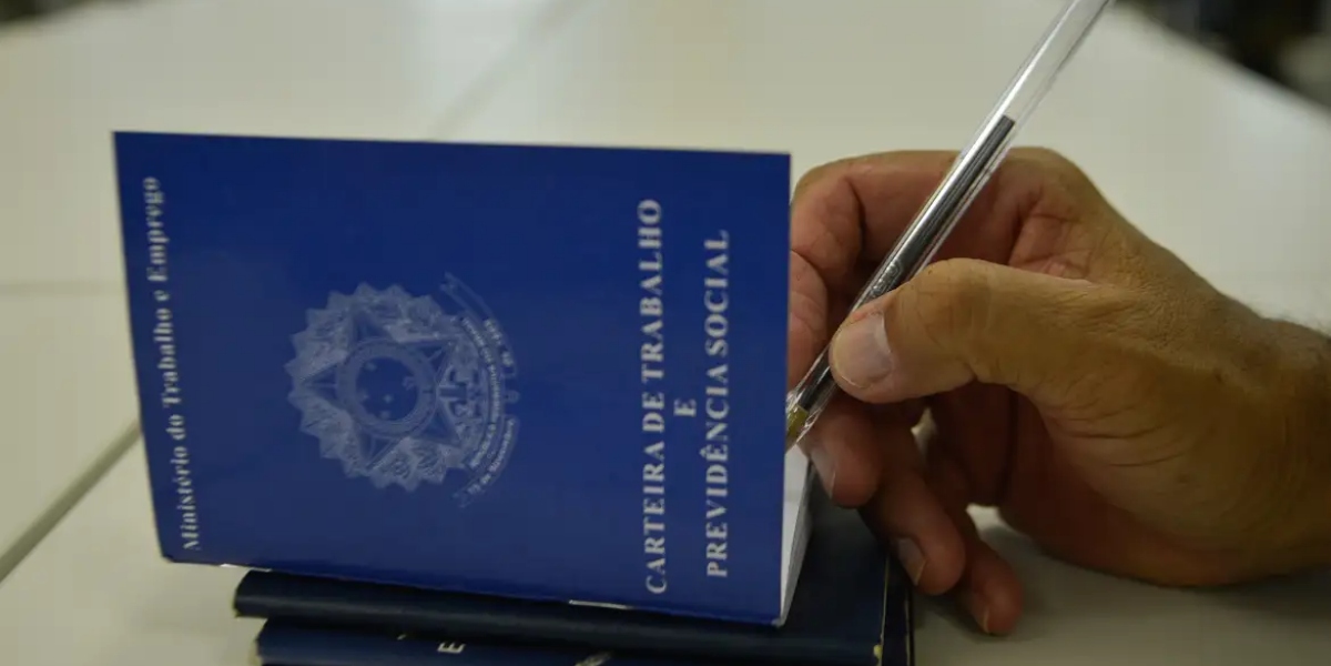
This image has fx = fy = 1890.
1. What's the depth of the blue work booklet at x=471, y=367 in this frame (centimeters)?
Looking through the camera, the blue work booklet at x=471, y=367 is about 37.8 cm away.
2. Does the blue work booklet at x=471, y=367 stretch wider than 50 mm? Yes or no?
yes
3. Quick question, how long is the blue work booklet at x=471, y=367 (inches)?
Measured end to end, the blue work booklet at x=471, y=367 is approximately 5.2 in.
